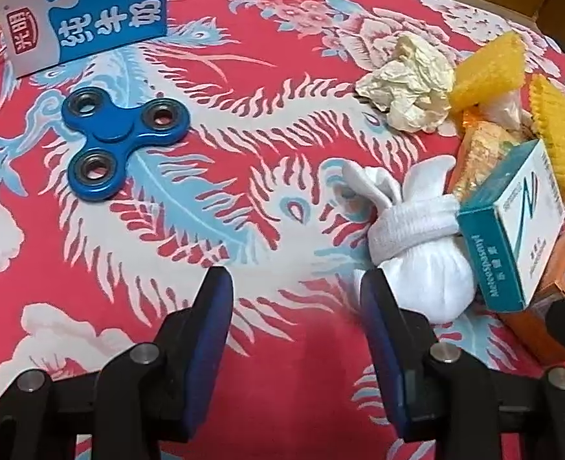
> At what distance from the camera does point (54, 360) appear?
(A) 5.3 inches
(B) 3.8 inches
A
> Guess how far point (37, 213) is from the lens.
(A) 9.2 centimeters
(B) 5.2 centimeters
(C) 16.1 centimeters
C
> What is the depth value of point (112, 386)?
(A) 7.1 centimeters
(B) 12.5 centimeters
A
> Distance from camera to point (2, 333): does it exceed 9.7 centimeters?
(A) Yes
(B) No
A
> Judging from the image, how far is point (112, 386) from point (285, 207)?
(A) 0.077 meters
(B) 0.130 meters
B
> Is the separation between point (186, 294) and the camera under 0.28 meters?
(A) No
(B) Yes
B
